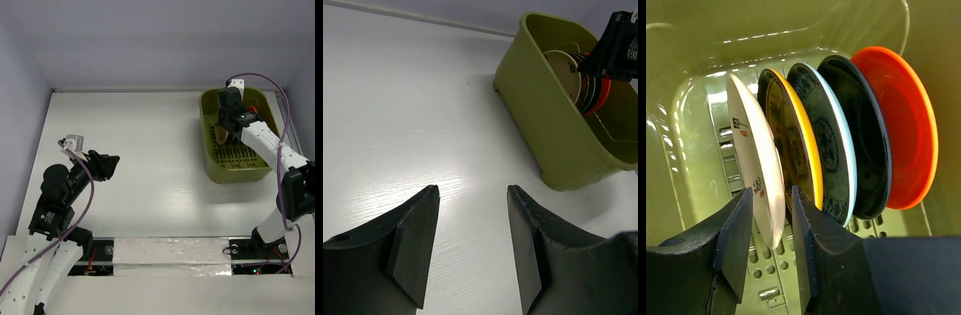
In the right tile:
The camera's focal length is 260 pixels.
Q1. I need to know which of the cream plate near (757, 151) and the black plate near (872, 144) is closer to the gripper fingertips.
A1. The cream plate

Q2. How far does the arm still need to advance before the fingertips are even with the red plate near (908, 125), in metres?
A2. About 0.071 m

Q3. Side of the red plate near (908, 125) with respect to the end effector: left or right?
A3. Right

